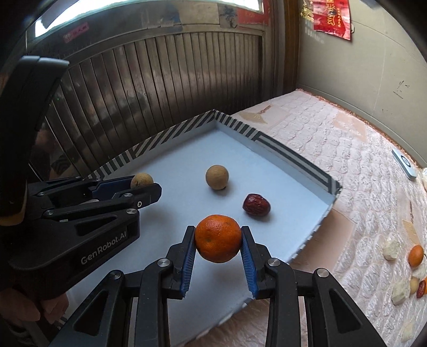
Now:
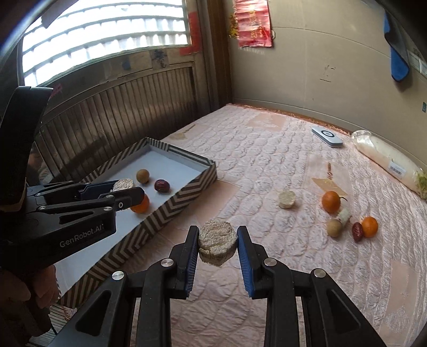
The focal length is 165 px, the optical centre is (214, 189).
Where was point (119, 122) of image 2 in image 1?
[167, 83]
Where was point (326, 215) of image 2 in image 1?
[409, 269]
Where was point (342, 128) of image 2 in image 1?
[410, 155]
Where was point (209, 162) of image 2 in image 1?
[330, 182]
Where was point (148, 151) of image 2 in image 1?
[214, 130]
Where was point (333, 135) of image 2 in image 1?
[409, 165]
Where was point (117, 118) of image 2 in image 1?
[166, 77]
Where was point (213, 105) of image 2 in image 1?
[276, 87]
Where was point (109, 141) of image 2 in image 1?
[150, 105]
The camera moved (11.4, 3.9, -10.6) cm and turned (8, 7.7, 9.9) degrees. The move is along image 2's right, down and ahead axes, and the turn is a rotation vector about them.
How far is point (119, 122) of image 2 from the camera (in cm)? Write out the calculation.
Same point in image 1: (167, 83)
Lens distortion: too large to triangulate
Depth by eye ≈ 40.7 cm
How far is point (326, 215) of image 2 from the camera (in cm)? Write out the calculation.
Same point in image 1: (409, 269)
Lens distortion: too large to triangulate
Depth by eye ≈ 20.5 cm
